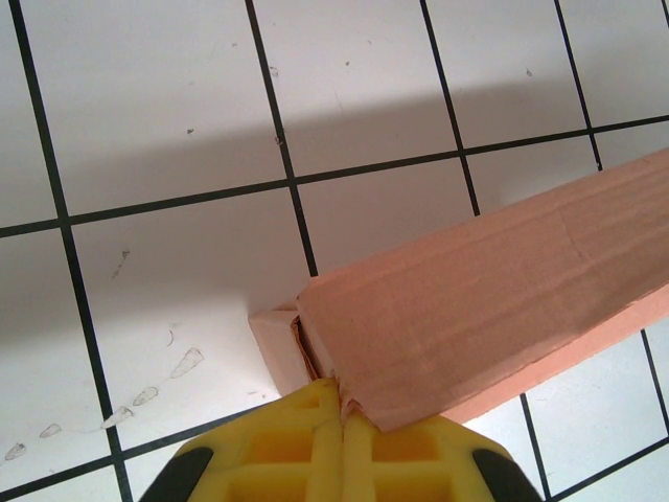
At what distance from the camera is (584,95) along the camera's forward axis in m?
0.264

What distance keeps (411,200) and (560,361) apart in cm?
13.6

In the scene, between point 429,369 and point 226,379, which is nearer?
point 429,369

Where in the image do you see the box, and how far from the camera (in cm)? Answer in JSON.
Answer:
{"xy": [491, 302], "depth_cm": 9.7}

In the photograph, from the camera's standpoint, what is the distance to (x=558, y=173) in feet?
0.825

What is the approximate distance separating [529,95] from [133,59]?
0.221 metres

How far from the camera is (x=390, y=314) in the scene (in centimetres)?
9.4

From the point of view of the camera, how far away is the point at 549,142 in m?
0.252

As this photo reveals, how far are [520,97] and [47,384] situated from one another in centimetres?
28.4

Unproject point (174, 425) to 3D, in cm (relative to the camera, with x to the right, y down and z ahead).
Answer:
(-6.8, 7.4, 17.6)

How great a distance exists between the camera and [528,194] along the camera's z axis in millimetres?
243

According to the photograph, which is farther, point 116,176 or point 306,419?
point 116,176

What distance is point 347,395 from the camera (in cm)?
8.1

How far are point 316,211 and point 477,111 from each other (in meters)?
0.116

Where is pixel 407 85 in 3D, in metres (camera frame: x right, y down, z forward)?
(0.041, -0.092, 0.226)

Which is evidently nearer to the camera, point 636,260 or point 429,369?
point 429,369

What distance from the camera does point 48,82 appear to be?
0.175 meters

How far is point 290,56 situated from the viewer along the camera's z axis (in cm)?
20.8
